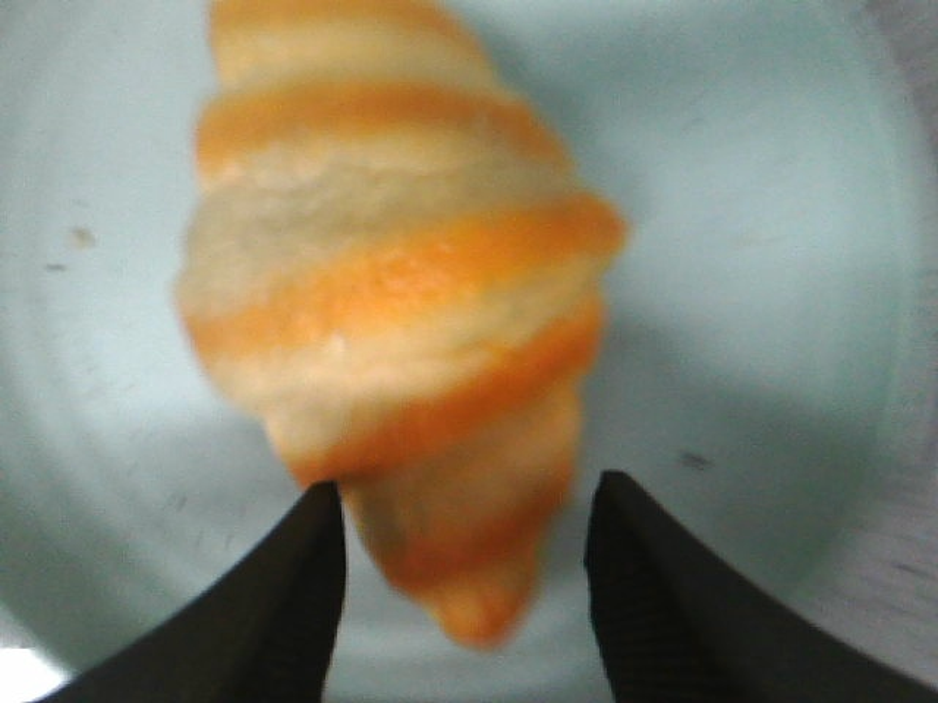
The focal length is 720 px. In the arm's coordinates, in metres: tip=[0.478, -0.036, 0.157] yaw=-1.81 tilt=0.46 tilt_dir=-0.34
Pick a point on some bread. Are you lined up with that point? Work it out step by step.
Bread: pixel (387, 315)
Going straight down, the gripper lands at: (476, 522)
Error right in the picture ≈ -0.014 m
Error up in the picture ≈ 0.036 m
Picture right, in the arm's axes = (cos(yaw), sin(yaw)) = (cos(-1.81), sin(-1.81)) = (-0.237, -0.972)
Picture up, in the arm's axes = (-sin(yaw), cos(yaw)) = (0.972, -0.237)
Move = error right × picture right + error up × picture up = -0.014 × (-0.237, -0.972) + 0.036 × (0.972, -0.237) = (0.038, 0.005) m
New position = tip + move = (0.478, -0.036) + (0.038, 0.005) = (0.516, -0.031) m
Distance to move = √(0.038² + 0.005²) = 0.038 m
Lined up (within 0.02 m)? 0.038 ≥ 0.02, so no
